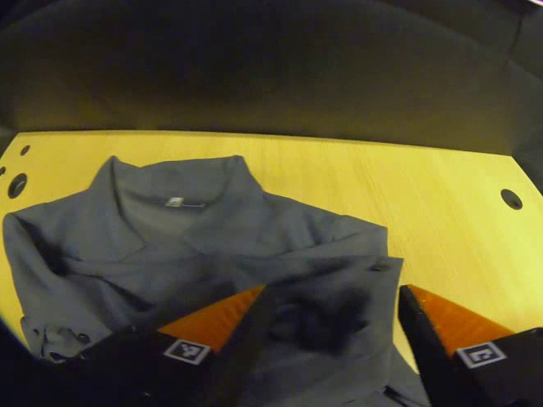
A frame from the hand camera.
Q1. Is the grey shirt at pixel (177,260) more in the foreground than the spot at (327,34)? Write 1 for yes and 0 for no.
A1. 0

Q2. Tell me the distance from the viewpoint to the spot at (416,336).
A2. ~97mm

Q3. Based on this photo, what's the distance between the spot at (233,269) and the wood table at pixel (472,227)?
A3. ~298mm

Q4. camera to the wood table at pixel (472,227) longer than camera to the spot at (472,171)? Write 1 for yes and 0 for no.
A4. 0

